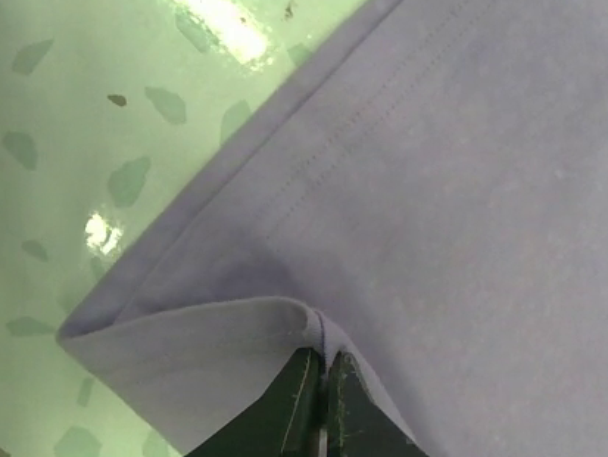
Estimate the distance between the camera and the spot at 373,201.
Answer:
about 7.2 inches
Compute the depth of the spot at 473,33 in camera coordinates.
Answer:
about 7.0 inches
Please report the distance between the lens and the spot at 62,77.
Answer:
about 6.8 inches
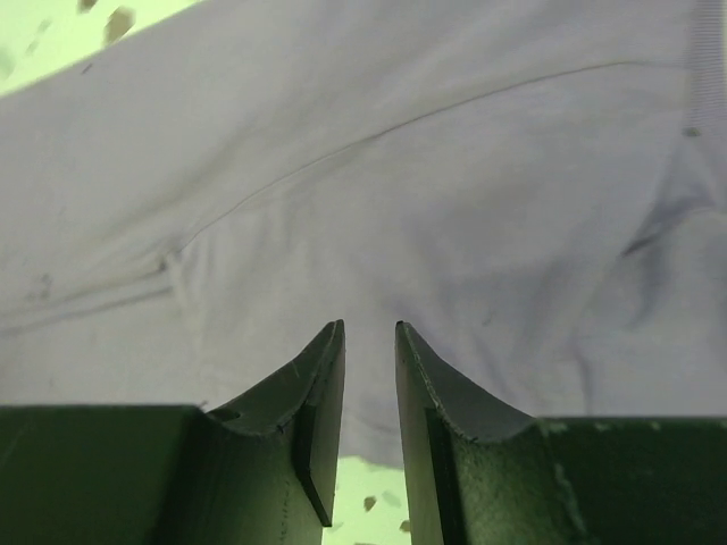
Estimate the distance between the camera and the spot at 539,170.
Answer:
about 7.1 inches
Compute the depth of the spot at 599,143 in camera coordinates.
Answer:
about 6.8 inches
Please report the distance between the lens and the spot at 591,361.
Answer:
about 7.6 inches
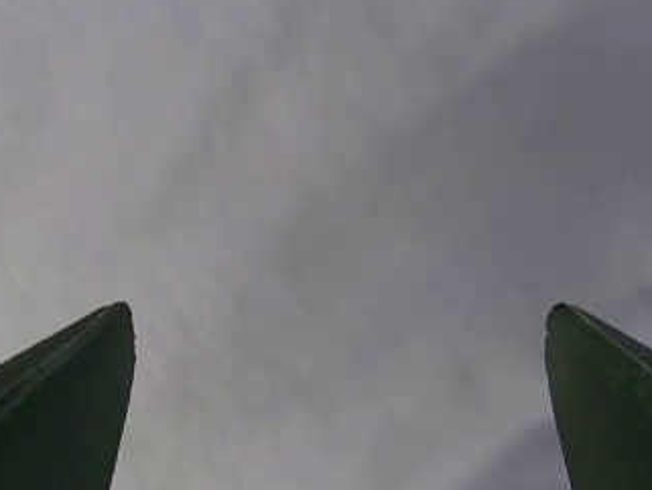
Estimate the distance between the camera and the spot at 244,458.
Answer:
about 10.0 inches
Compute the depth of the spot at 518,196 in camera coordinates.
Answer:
about 7.8 inches
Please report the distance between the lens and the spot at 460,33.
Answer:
about 7.4 inches
